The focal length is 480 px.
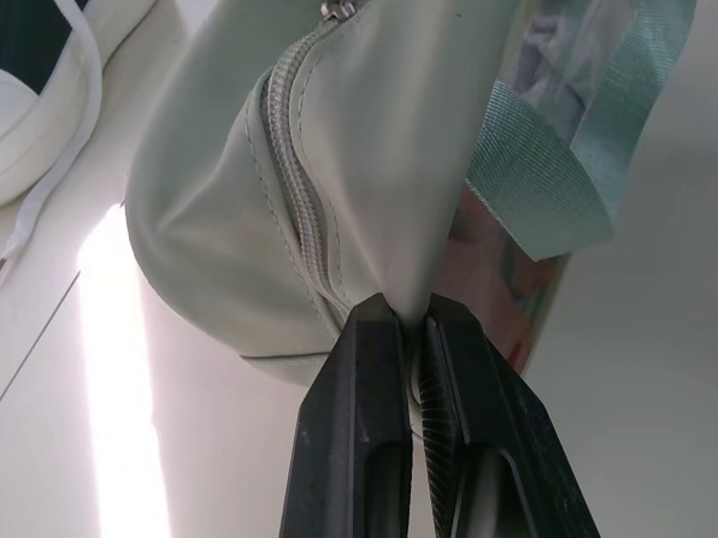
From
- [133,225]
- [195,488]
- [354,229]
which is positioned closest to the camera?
[354,229]

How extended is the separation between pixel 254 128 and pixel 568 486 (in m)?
0.079

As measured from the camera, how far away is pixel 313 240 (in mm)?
98

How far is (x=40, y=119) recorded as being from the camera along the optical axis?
327mm

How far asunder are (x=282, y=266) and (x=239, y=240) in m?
0.012

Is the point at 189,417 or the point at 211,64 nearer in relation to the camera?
the point at 211,64

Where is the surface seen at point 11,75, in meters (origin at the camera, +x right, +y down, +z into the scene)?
(-0.230, -0.128, 0.315)

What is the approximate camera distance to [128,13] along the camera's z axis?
38.2cm

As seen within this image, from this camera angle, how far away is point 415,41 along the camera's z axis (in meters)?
0.085

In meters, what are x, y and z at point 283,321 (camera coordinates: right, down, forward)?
(-0.020, 0.014, 0.125)

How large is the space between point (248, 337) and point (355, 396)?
0.246ft

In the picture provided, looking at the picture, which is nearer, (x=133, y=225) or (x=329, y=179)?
(x=329, y=179)

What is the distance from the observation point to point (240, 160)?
9.7cm

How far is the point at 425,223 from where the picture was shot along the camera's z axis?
7.9 centimetres

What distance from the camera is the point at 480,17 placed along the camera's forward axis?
8.3 centimetres

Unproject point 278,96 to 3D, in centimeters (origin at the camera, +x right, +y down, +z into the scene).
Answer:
(-1.5, -3.3, 9.2)

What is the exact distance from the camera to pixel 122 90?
0.369 m

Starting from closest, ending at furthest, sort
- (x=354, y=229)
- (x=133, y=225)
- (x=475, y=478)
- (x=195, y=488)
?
(x=475, y=478)
(x=354, y=229)
(x=133, y=225)
(x=195, y=488)

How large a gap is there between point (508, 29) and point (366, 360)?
65mm

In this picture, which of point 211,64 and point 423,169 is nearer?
point 423,169

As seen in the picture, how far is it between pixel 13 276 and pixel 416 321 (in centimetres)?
33.0

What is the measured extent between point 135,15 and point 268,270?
1.245 feet

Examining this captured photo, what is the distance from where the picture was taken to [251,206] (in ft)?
0.329
